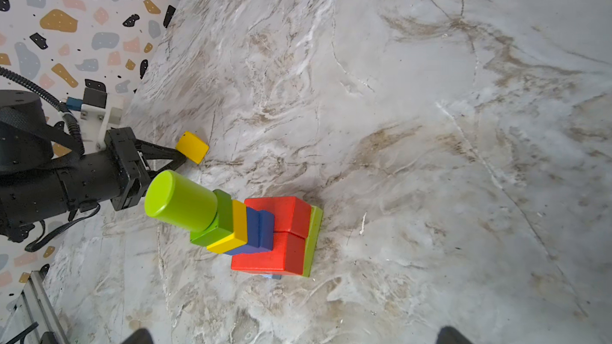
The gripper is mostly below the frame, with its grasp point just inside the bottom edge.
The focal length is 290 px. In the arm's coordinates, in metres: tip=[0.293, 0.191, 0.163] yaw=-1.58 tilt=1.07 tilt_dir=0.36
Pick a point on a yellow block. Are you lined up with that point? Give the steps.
Yellow block: pixel (237, 238)
Spot straight below the gripper: (407, 342)
Error right in the image ~ -0.087 m
Error up in the image ~ 0.063 m
Image right, in the arm's axes = (cos(yaw), sin(yaw)) = (cos(-1.58), sin(-1.58)) = (-0.009, -1.000)
Image up, in the arm's axes = (-sin(yaw), cos(yaw)) = (1.000, -0.009)
Move = error right * image right + error up * image up = -0.087 * (-0.009, -1.000) + 0.063 * (1.000, -0.009) = (0.064, 0.086) m
Target = tip + move = (0.293, 0.191) + (0.064, 0.086) = (0.357, 0.277) m
Length of the move = sqrt(0.064**2 + 0.086**2) = 0.107 m
Lined up (within 0.02 m)? 0.107 >= 0.02, so no
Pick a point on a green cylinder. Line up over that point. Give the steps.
Green cylinder: pixel (180, 201)
Spot straight below the gripper: (407, 342)
Error right in the image ~ -0.089 m
Error up in the image ~ 0.073 m
Image right, in the arm's axes = (cos(yaw), sin(yaw)) = (cos(-1.58), sin(-1.58)) = (-0.009, -1.000)
Image up, in the arm's axes = (-sin(yaw), cos(yaw)) = (1.000, -0.009)
Move = error right * image right + error up * image up = -0.089 * (-0.009, -1.000) + 0.073 * (1.000, -0.009) = (0.074, 0.088) m
Target = tip + move = (0.293, 0.191) + (0.074, 0.088) = (0.367, 0.279) m
Length of the move = sqrt(0.074**2 + 0.088**2) = 0.115 m
Lined up before moving (within 0.02 m)? 0.115 >= 0.02, so no
